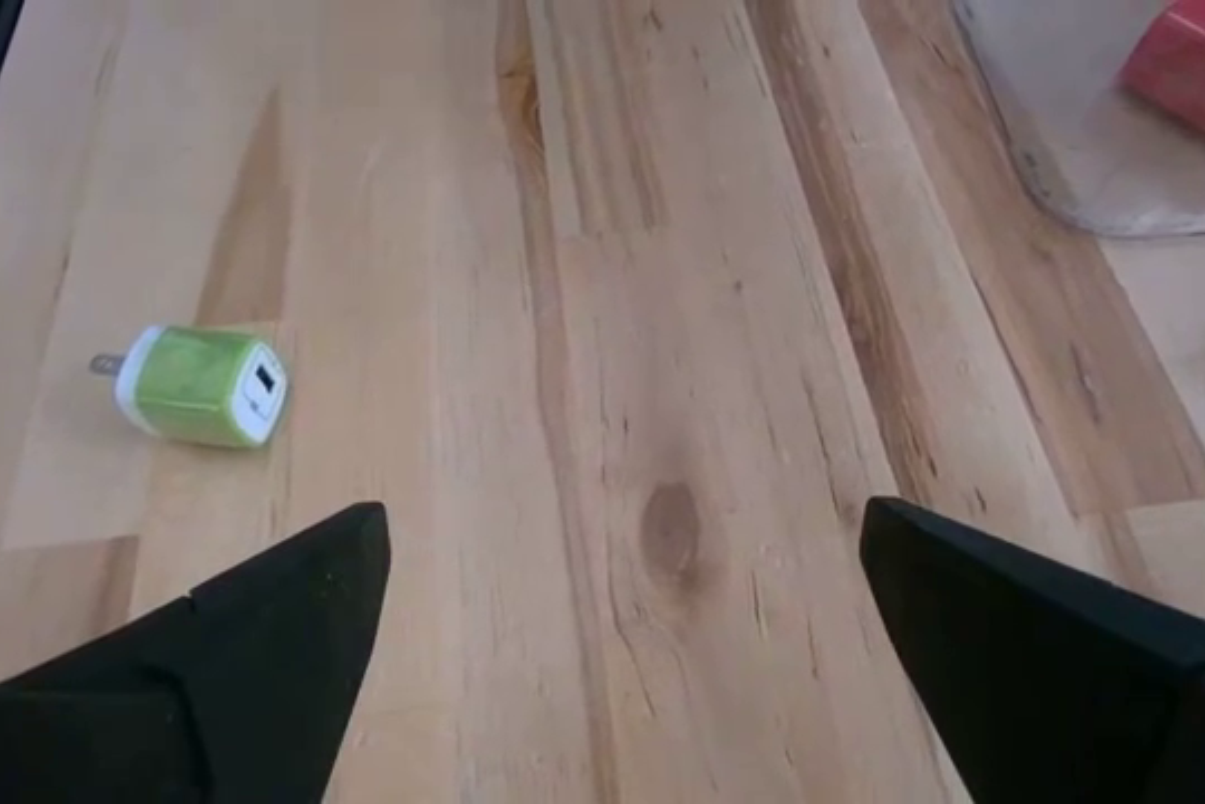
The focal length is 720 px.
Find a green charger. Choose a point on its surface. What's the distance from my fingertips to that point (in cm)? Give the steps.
Where the fingertips would meet: pixel (642, 525), depth ≈ 10.9 cm
Green charger: pixel (204, 383), depth ≈ 20.1 cm
Forward = object depth - fingertip depth = 20.1 - 10.9 = 9.2 cm
Right of the fingertips ≈ -11.3 cm
Down from the fingertips ≈ -2.4 cm
Total distance = √(forward² + right² + down²) = √(9.2² + (-11.3)² + (-2.4)²) = 14.8 cm
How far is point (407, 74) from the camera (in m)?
0.29
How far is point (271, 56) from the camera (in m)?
0.30
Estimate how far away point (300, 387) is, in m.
0.23
